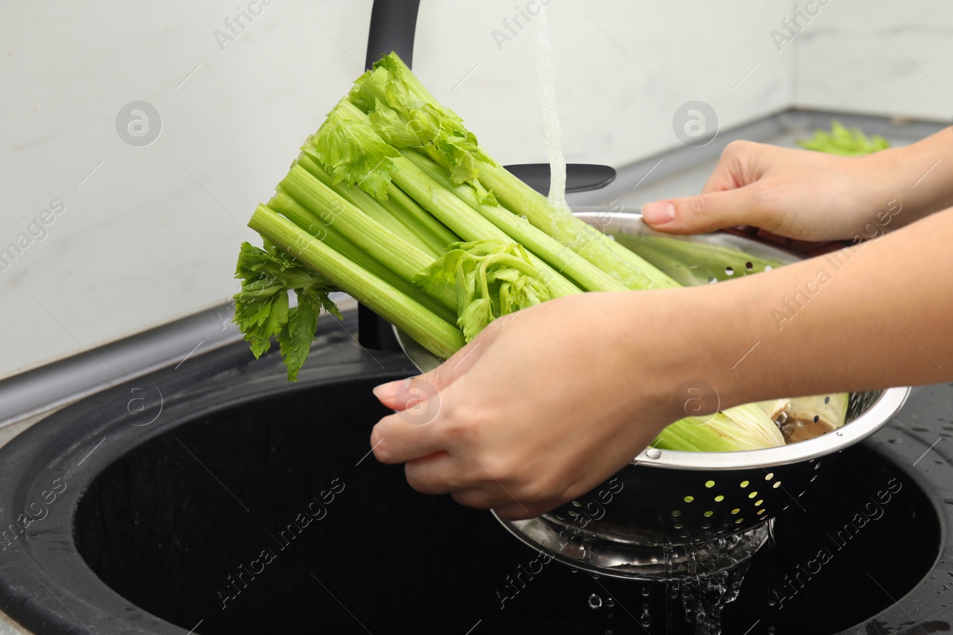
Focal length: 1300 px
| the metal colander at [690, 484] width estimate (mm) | 216 |
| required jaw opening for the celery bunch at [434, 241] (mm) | 117 |
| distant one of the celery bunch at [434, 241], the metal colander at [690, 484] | celery bunch |
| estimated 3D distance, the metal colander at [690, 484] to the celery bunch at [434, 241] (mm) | 225 |
